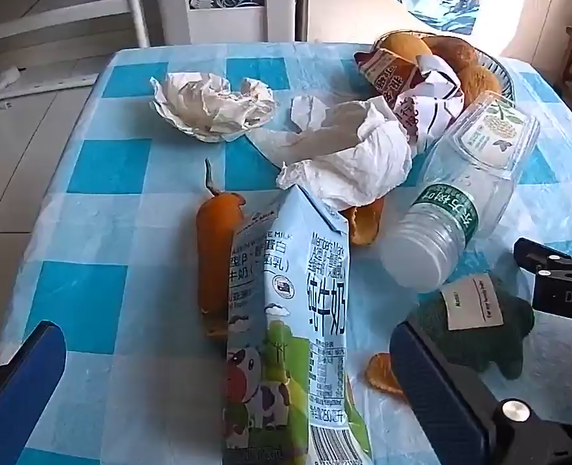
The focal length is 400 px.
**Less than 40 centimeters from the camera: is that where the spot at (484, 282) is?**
yes

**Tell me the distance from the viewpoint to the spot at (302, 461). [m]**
0.114

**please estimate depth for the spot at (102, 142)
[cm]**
28.1

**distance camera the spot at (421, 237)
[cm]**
19.0

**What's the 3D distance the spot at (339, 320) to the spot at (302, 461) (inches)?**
2.5

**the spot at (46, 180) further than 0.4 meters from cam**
yes

